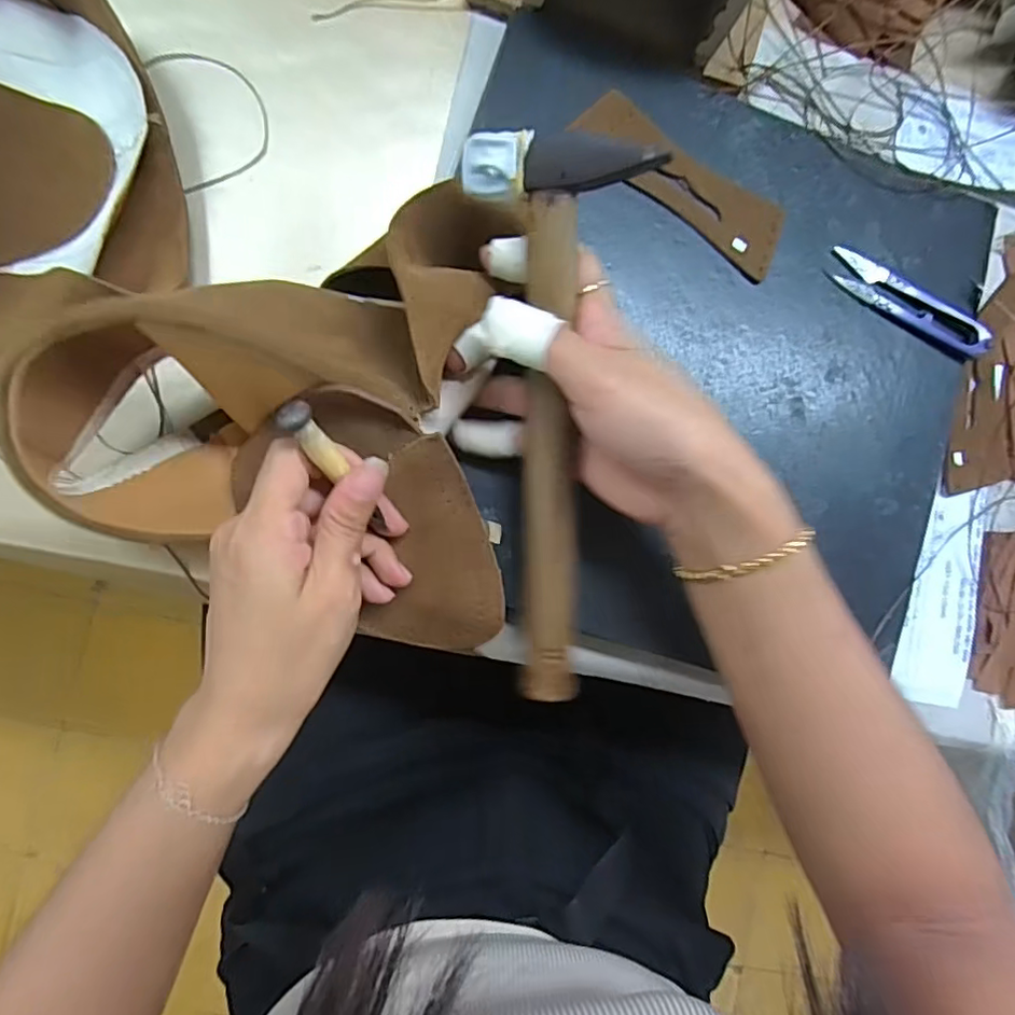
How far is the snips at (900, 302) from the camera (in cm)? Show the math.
Edge pixels: (830, 253), (990, 345)
Actual span across the view ≈ 10.3 cm
Apparent span = √((990 − 830)² + (345 − 253)²) = 185 px
Focal length ≈ 620 px
Distance from the camera = focal length × actual span / apparent span = 620 × 10.3 / 185 = 34.5 cm
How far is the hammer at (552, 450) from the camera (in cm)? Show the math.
Edge pixels: (625, 141), (526, 697)
Actual span across the view ≈ 25.2 cm
Apparent span = √((625 − 526)² + (697 − 141)²) = 565 px
Distance from the camera = focal length × actual span / apparent span = 620 × 25.2 / 565 = 27.7 cm
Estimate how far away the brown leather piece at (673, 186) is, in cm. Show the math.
Edge pixels: (591, 104), (775, 252)
Actual span across the view ≈ 12.7 cm
Apparent span = √((775 − 591)² + (252 − 104)²) = 236 px
Distance from the camera = focal length × actual span / apparent span = 620 × 12.7 / 236 = 33.4 cm
